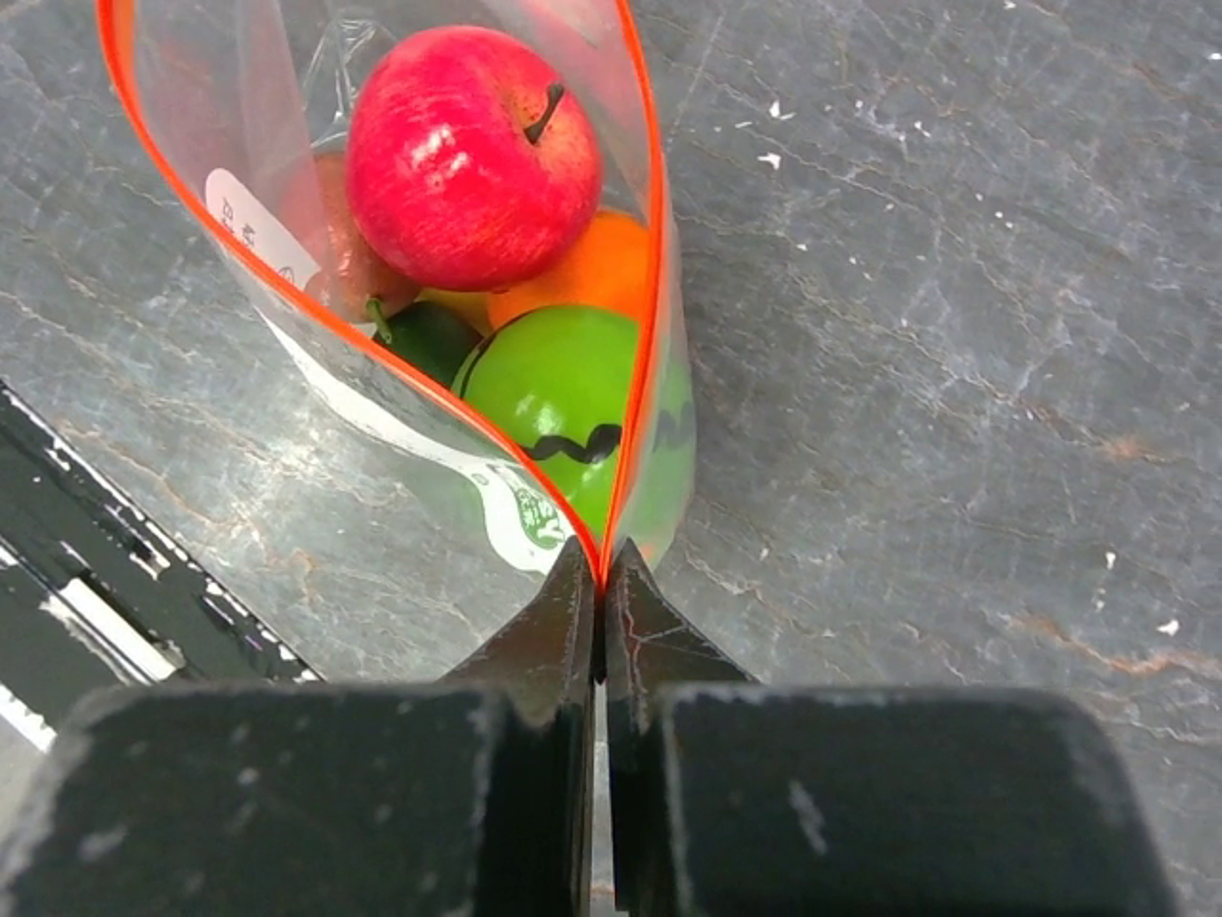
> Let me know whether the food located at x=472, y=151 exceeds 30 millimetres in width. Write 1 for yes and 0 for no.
1
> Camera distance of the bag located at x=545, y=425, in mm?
Roughly 201 millimetres from the viewpoint.
